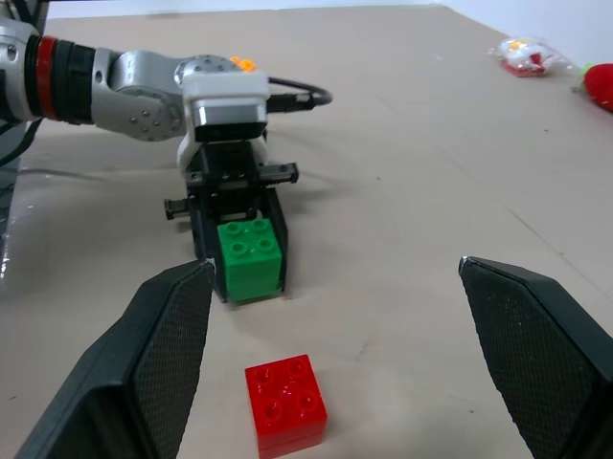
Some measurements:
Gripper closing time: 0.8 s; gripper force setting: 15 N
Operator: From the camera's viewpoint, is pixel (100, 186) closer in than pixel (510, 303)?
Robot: No.
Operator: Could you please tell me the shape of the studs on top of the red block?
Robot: Round, like short cylinders
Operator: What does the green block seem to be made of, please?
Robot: It seems to be made of plastic.
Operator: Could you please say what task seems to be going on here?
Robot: Robot arms handling toy building blocks
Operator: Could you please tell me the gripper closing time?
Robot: 0.8 s
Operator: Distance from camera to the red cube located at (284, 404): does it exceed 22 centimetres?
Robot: No.
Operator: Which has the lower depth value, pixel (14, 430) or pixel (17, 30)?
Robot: pixel (14, 430)
